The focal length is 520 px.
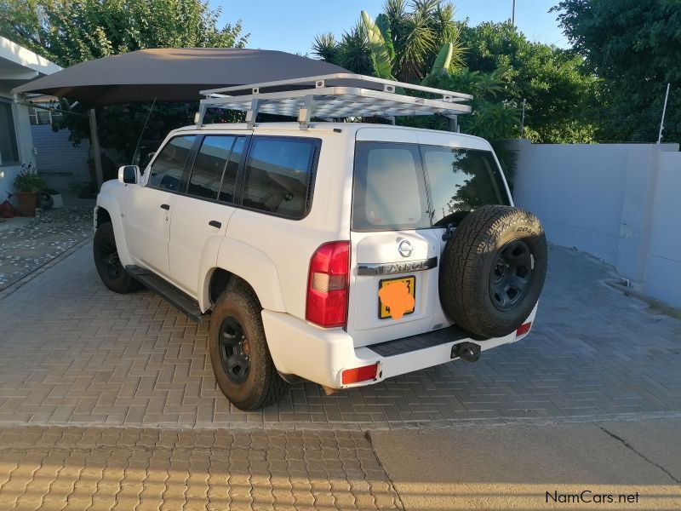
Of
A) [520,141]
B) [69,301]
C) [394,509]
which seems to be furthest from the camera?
[520,141]

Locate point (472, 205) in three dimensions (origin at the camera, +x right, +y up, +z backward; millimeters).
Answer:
(915, 346, -3605)

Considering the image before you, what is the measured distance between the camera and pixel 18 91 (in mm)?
8484

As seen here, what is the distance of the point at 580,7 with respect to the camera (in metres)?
9.21

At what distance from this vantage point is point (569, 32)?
9.66 meters

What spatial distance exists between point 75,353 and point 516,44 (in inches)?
711

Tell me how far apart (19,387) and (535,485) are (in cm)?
360

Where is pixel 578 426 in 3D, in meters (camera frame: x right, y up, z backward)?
(1.64, -1.17, -3.56)

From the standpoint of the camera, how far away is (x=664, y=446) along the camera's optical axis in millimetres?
3346

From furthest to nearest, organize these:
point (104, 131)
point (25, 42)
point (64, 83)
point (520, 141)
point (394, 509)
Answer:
point (25, 42) → point (104, 131) → point (520, 141) → point (64, 83) → point (394, 509)

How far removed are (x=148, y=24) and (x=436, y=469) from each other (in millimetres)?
12839

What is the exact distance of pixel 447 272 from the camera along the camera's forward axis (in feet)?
10.5

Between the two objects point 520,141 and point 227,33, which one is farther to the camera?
point 227,33

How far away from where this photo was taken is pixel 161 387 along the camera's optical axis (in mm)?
3887

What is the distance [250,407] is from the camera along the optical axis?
11.4ft

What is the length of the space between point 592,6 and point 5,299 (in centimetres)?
993

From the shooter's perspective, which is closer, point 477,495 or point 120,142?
point 477,495

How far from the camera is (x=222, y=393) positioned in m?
3.78

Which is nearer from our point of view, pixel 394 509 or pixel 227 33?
pixel 394 509

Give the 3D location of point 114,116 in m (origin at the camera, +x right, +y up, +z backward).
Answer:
(-5.52, 3.40, -12.67)

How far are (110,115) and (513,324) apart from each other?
40.1 ft

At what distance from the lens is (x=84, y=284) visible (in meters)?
6.35

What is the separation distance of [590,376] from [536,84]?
11530 mm
